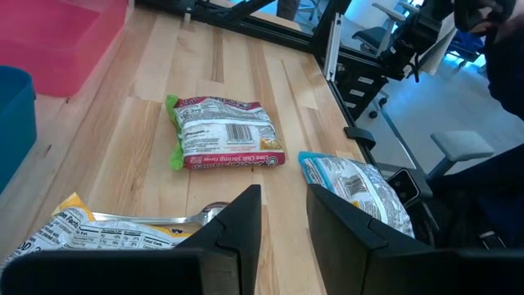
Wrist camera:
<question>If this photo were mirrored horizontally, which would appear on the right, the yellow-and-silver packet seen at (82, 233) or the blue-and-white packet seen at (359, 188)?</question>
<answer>The yellow-and-silver packet</answer>
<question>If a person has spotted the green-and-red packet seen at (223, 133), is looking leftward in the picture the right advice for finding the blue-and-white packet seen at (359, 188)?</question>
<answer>No</answer>
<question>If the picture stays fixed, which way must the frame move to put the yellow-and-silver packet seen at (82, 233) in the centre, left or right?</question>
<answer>Left</answer>
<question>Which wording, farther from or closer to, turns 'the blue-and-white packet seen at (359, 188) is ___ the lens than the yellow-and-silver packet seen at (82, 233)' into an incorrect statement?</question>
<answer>Closer to</answer>
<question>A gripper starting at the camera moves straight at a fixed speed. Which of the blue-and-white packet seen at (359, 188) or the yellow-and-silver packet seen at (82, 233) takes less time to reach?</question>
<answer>The yellow-and-silver packet</answer>
